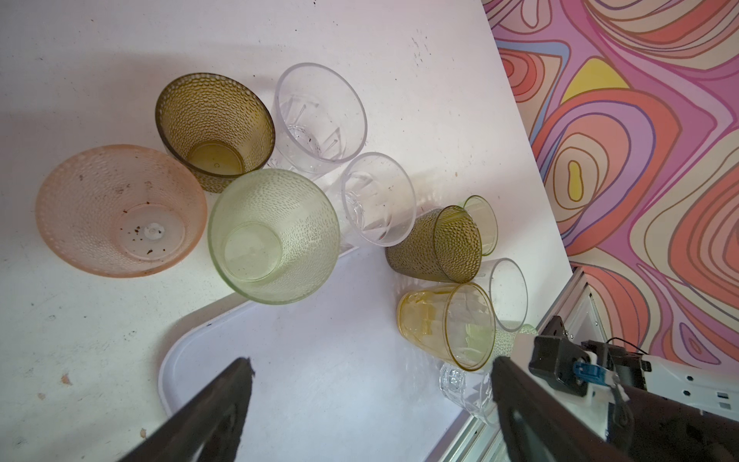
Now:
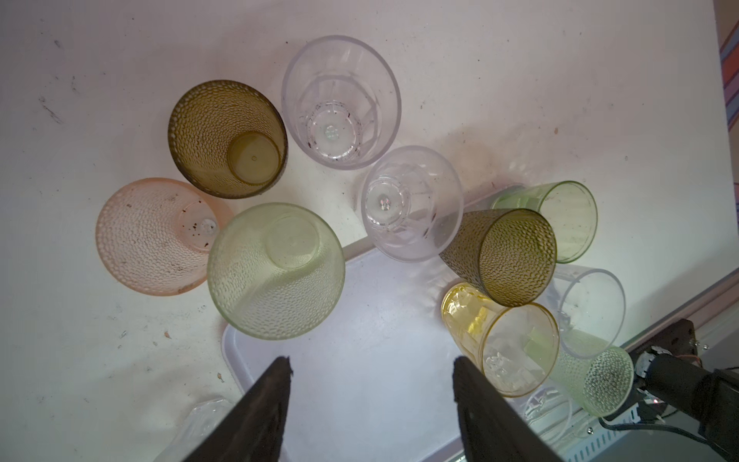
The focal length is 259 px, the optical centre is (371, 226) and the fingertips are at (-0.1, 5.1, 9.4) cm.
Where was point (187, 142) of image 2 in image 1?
[166, 125]
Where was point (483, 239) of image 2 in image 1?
[434, 229]
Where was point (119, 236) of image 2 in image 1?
[59, 212]
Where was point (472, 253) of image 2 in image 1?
[427, 240]
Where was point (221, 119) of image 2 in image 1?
[193, 119]
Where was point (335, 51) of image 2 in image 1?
[313, 76]
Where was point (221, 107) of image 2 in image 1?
[200, 106]
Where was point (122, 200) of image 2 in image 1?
[79, 166]
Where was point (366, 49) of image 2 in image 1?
[339, 78]
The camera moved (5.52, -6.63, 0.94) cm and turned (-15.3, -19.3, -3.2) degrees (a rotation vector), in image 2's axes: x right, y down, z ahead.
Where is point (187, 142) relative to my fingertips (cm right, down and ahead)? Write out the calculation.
Same point in image 1: (166, 125)
Lens distortion: small
Corrected for the turn = (166, 125) rotated by (15.3, 19.3, 3.2) degrees = (271, 54)
Parallax in y = 54 - 142 = -88 px
Pixels from centre = 54 - 226 = -172 px
Depth = (focal length * move down - pixels from centre * move ahead) / parallax = (259 * (-6.63) - (-172) * 0.94) / (-88) = (-1717.17 - (-161.68)) / (-88) = -1555.49 / (-88) = 17.7 cm
Right of the camera ≈ -12.6 cm
Down from the camera ≈ -5.4 cm
Offset = (right, down, depth) - fingertips = (-12.6, -5.4, 17.7) - (-0.1, 5.1, 9.4) = (-12.5, -10.5, 8.3) cm
Is that point where the fingertips would close? no
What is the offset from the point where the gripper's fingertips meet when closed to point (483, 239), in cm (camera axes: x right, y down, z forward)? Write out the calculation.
Same point in image 1: (434, 229)
Lens distortion: small
Corrected for the turn = (434, 229) rotated by (15.3, 19.3, 3.2) degrees = (546, 159)
Parallax in y = 159 - 239 = -80 px
Pixels from centre = 159 - 226 = -67 px
Depth = (focal length * move down - pixels from centre * move ahead) / parallax = (259 * (-6.63) - (-67) * 0.94) / (-80) = (-1717.17 - (-62.98)) / (-80) = -1654.19 / (-80) = 20.7 cm
Right of the camera = (x - centre x) * depth / focal length = (483 - 371) * 20.7 / 259 = 9.0 cm
Down from the camera = (y - centre y) * depth / focal length = (239 - 226) * 20.7 / 259 = 1.0 cm
Offset = (right, down, depth) - fingertips = (9.0, 1.0, 20.7) - (-0.1, 5.1, 9.4) = (9.1, -4.1, 11.3) cm
Is that point where the fingertips would close? no
